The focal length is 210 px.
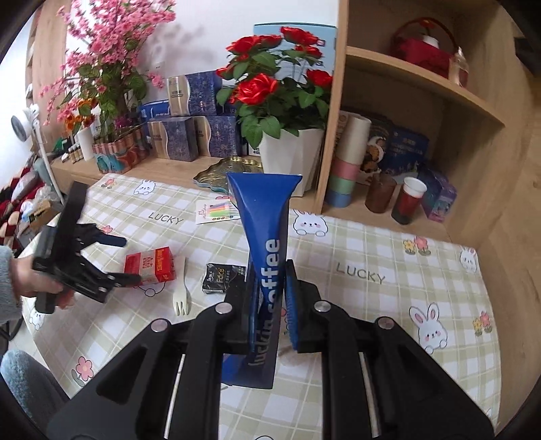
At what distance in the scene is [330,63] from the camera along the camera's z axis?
1.610 ft

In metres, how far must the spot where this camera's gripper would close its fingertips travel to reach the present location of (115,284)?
0.210

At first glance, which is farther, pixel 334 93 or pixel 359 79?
pixel 359 79

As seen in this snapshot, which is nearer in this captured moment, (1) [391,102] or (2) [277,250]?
(2) [277,250]

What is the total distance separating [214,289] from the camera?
0.275m

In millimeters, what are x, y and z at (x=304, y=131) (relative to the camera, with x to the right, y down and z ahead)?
(69, -179, 405)

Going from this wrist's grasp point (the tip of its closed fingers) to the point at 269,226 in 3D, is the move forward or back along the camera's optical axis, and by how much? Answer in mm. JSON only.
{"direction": "back", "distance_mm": 42}

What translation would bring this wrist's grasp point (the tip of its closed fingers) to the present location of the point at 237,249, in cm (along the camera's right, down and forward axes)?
(-6.0, 2.1, 23.2)

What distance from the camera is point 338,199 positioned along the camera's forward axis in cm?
50.2

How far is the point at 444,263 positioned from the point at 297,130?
43.8cm

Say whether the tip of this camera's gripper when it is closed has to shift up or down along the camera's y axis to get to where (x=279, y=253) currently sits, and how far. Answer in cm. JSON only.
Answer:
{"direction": "up", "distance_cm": 2.1}

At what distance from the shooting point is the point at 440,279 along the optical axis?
11.91 inches

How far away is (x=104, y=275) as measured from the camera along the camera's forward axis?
0.188 m

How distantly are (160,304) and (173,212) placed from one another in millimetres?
232

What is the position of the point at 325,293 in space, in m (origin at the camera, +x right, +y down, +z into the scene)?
(0.083, 0.117, 0.297)

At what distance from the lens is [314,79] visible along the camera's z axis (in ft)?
1.173

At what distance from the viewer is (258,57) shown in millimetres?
293

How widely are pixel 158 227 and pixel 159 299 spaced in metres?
0.175

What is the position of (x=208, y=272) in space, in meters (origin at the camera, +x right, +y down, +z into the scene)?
(-0.094, 0.083, 0.296)

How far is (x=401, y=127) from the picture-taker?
55.0cm

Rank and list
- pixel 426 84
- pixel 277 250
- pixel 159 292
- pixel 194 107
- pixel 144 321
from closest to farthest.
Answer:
pixel 277 250
pixel 144 321
pixel 159 292
pixel 426 84
pixel 194 107

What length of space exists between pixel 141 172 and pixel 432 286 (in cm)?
92.8

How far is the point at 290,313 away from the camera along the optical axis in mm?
73

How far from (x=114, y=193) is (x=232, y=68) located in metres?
0.482

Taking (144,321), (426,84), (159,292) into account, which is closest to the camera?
(144,321)

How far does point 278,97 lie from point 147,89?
0.890m
